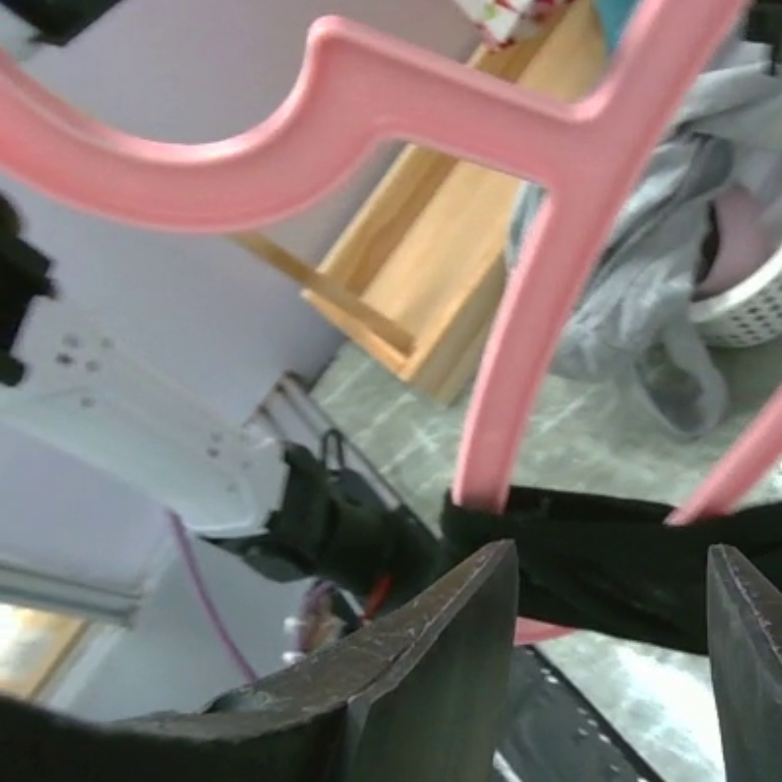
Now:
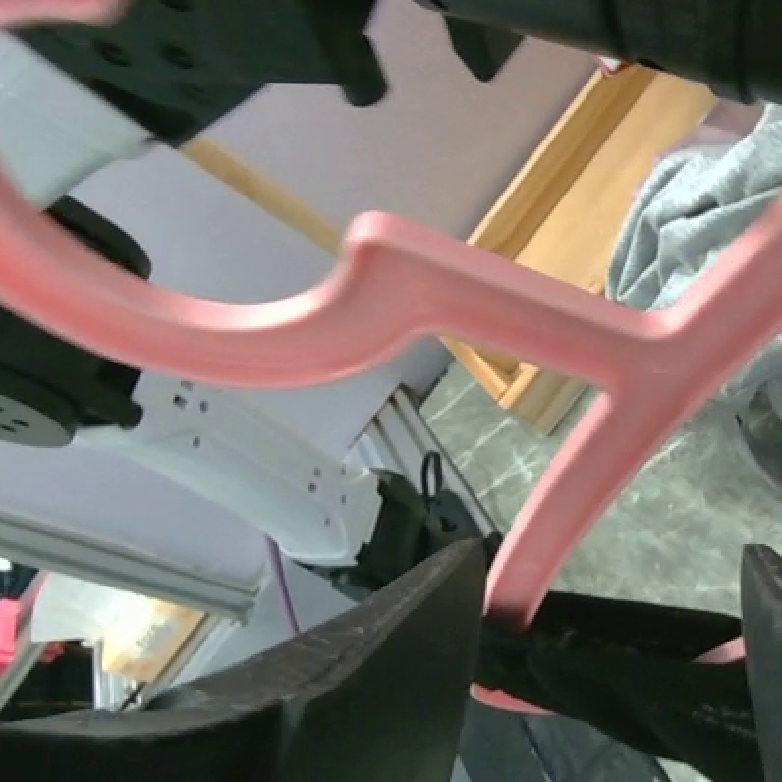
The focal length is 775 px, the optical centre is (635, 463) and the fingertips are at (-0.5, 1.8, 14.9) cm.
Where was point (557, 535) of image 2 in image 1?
[517, 404]
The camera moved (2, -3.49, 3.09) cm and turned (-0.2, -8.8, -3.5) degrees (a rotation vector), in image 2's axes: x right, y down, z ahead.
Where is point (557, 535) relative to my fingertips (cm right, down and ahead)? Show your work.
In image 1: (517, 404)
Lens distortion: small
Corrected for the turn = (517, 404) rotated by (0.2, 8.8, 3.5) degrees = (641, 399)
Disparity in y = 399 − 535 = -136 px
Pixels from centre = 399 − 463 = -64 px
Depth = (focal length × move down − pixels from centre × move ahead) ÷ disparity = (775 × (-3.49) − (-64) × 3.09) ÷ (-136) = (-2704.75 − (-197.76)) ÷ (-136) = -2506.99 ÷ (-136) = 18.4 cm
Right of the camera = (x − centre x) × depth ÷ focal length = (557 − 635) × 18.4 ÷ 775 = -1.9 cm
Down from the camera = (y − centre y) × depth ÷ focal length = (535 − 463) × 18.4 ÷ 775 = 1.7 cm
From the fingertips = (right, down, depth) − fingertips = (-1.9, 1.7, 18.4) − (-0.5, 1.8, 14.9) = (-1.4, -0.1, 3.5) cm
Between the fingers? no
